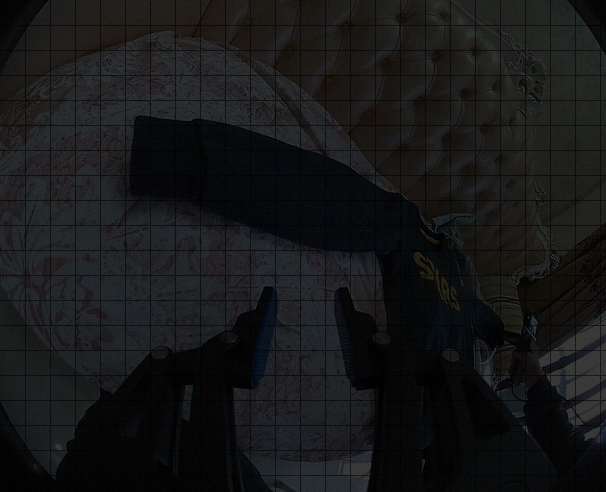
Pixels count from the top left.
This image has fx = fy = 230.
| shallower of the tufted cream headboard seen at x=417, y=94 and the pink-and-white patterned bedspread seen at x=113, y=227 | pink-and-white patterned bedspread |
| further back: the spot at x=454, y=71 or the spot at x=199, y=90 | spot at x=454, y=71 |
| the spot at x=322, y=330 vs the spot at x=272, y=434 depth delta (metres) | 0.087 |
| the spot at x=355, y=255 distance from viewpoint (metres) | 0.302 |
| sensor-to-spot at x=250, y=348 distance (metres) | 0.076 |
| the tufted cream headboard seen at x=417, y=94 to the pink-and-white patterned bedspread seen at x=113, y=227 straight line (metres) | 0.672 |
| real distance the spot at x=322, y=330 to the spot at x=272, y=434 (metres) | 0.114 |
